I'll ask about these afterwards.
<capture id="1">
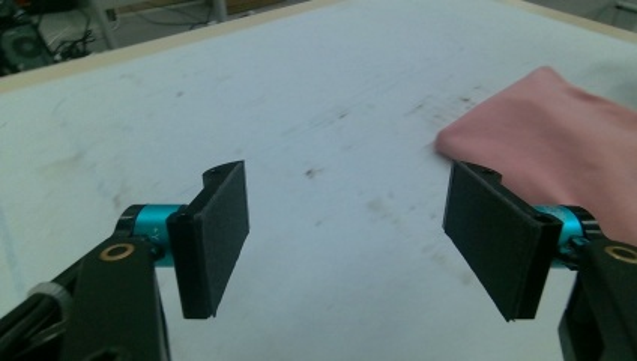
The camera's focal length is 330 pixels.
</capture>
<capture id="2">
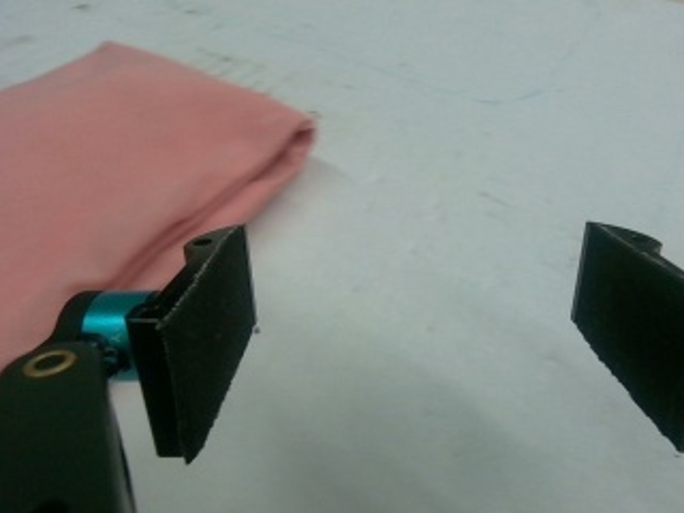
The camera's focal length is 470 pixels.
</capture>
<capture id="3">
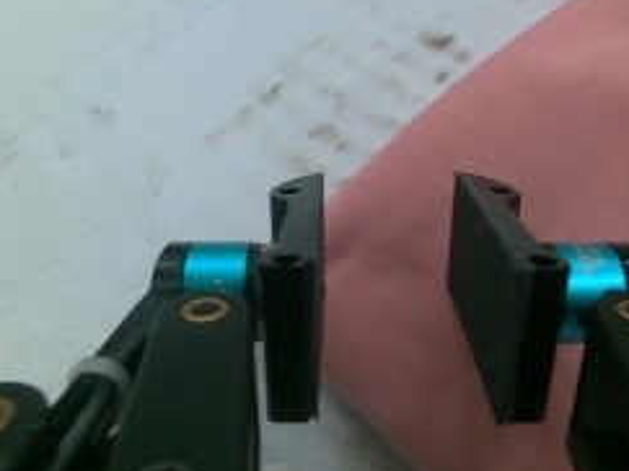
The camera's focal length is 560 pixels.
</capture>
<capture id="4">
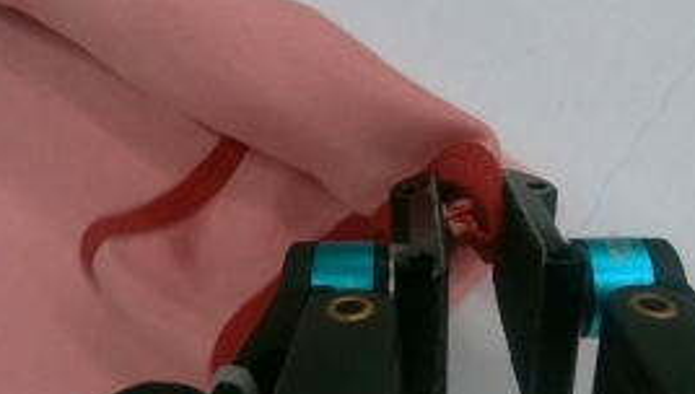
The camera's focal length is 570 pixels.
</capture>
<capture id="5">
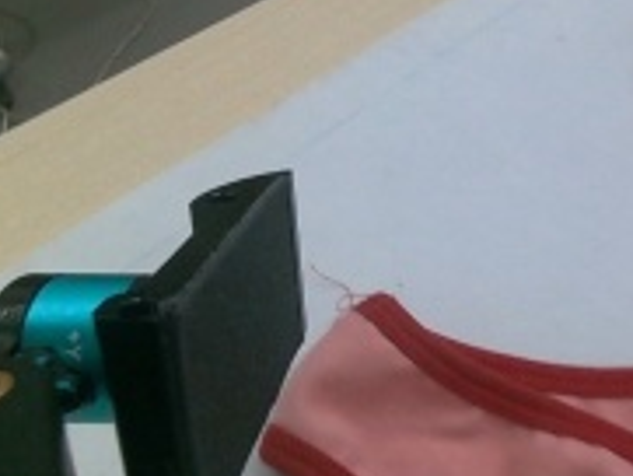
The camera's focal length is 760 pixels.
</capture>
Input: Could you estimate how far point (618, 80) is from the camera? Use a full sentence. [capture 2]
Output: The z-distance from the camera to point (618, 80) is 0.247 meters.
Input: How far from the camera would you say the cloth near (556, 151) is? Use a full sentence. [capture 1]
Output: Relative to the camera, the cloth near (556, 151) sits at a depth of 0.227 meters.
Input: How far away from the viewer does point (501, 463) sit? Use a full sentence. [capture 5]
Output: Looking through the camera, point (501, 463) is about 0.192 meters away.
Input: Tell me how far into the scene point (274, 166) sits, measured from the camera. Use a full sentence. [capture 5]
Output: Seen from the camera, point (274, 166) lies at a depth of 0.269 meters.
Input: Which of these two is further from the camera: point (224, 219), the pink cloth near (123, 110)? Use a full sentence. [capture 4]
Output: In terms of distance to the camera, between point (224, 219) and the pink cloth near (123, 110) the larger belongs to the pink cloth near (123, 110).
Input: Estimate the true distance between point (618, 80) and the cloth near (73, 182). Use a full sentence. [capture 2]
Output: A straight line from point (618, 80) to the cloth near (73, 182) would be 0.269 meters long.
